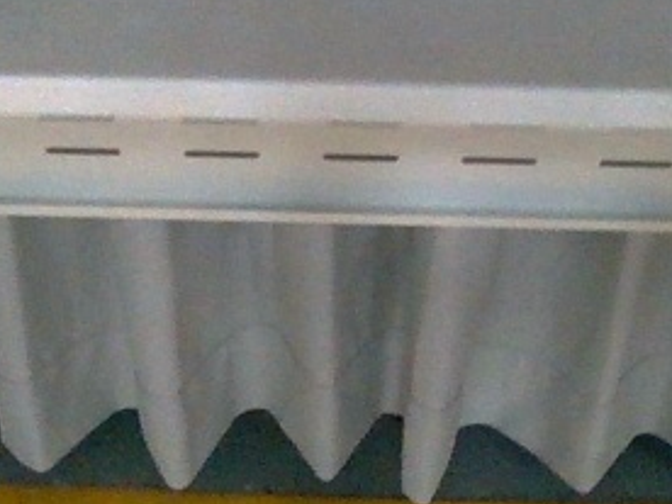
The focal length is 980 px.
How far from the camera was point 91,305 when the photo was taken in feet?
2.585

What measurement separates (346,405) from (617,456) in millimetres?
256

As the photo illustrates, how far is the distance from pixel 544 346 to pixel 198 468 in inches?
12.32

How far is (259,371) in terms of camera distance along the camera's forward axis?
2.742ft

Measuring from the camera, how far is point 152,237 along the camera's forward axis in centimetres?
74.2

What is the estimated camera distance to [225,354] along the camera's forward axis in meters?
0.827

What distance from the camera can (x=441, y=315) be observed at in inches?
29.89

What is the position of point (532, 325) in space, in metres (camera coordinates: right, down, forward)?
(0.161, 0.059, 0.821)

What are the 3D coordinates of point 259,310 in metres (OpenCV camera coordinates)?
(-0.064, 0.048, 0.809)

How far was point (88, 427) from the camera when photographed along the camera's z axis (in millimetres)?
841

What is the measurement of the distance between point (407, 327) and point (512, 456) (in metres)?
0.173

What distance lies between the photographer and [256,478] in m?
0.888

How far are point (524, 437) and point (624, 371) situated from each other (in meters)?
0.105

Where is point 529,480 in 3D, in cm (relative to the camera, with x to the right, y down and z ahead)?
(17.2, 20.3, 89.4)

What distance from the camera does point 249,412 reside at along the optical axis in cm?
87.3

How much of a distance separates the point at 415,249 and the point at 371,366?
0.116m

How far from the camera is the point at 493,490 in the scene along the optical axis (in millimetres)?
897
